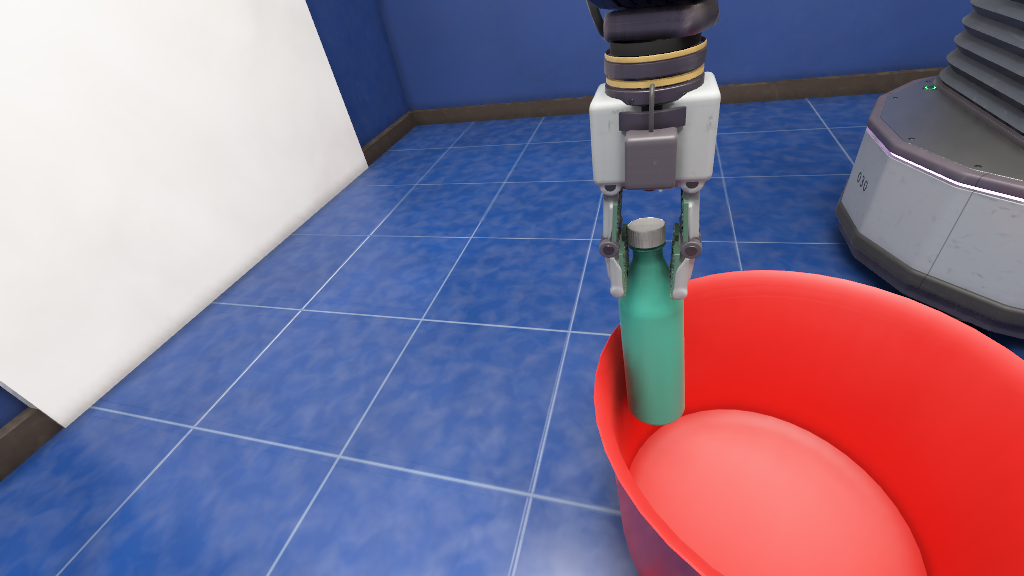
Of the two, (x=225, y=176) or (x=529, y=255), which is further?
(x=225, y=176)

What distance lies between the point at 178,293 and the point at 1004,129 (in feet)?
5.218

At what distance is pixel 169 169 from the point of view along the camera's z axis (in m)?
1.003

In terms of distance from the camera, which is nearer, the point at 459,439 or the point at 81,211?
the point at 459,439

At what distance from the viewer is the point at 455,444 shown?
26.93 inches

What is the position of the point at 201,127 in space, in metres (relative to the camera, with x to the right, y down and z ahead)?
(-0.761, -0.394, 1.068)

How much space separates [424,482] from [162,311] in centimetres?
80.1

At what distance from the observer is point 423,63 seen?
1864 millimetres

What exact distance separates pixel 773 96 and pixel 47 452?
2.200 m

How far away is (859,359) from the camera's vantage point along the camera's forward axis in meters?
0.500

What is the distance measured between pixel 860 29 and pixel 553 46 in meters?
1.015

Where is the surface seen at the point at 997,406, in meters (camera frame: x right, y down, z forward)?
(0.432, 0.105, 0.388)

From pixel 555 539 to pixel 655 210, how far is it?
0.836m

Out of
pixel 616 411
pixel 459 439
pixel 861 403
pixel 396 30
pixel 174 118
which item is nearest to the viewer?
pixel 616 411

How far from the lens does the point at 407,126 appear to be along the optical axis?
1.955 meters

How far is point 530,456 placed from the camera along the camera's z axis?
2.128 feet

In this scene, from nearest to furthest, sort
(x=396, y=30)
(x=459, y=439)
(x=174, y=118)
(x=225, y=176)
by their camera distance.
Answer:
(x=459, y=439) → (x=174, y=118) → (x=225, y=176) → (x=396, y=30)

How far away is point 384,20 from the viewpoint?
179.4cm

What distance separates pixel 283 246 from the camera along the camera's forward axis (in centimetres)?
129.3

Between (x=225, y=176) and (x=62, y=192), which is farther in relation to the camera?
(x=225, y=176)

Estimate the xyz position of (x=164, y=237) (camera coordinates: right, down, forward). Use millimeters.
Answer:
(-798, -116, 1000)

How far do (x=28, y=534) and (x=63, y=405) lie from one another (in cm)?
25.3

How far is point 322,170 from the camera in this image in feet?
4.800
